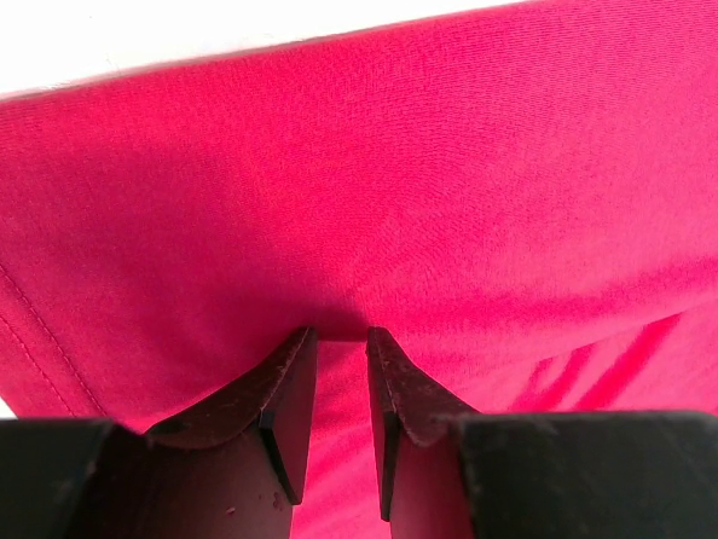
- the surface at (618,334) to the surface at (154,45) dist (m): 0.207
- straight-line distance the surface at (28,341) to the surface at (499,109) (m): 0.136
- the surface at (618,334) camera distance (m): 0.209
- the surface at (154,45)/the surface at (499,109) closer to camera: surface at (154,45)
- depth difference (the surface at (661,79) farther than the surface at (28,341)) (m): 0.020
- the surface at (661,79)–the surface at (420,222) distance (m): 0.082
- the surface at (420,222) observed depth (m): 0.136
